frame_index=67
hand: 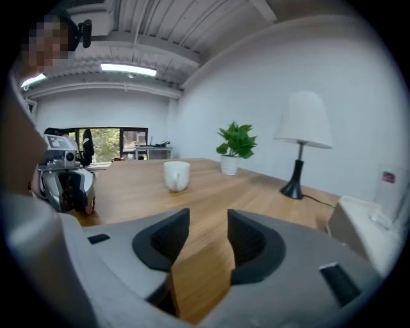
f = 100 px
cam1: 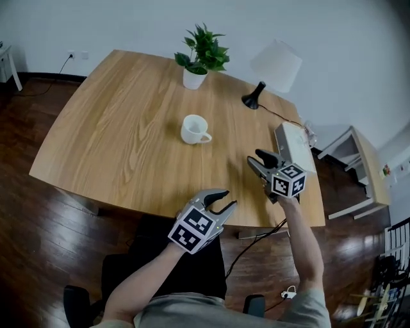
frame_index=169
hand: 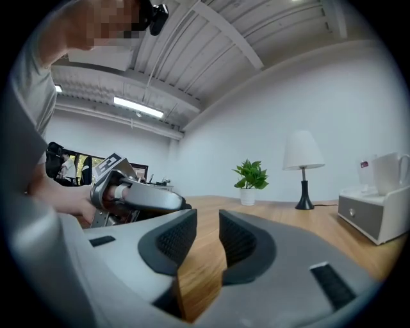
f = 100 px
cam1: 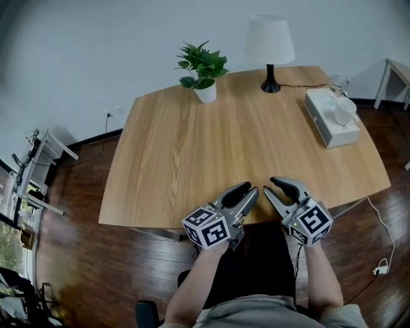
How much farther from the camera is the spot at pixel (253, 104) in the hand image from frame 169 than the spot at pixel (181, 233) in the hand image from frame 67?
1.248 metres
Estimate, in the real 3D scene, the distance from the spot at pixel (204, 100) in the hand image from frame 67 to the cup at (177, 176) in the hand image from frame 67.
1.989 metres
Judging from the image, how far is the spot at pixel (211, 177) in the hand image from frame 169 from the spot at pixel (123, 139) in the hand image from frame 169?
3.381 metres
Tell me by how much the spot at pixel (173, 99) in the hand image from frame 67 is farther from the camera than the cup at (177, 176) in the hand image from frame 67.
2.686 metres
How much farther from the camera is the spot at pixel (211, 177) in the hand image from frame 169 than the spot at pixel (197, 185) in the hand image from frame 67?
1.498 metres
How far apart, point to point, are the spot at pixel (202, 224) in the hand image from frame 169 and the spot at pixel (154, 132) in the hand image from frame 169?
3.391 metres
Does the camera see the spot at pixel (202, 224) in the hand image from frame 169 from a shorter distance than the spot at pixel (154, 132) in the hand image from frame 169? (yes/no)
yes
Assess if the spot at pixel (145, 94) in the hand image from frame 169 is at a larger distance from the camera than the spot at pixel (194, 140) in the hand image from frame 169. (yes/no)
no
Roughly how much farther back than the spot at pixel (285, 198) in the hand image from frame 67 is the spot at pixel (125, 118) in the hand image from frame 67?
2.320 metres
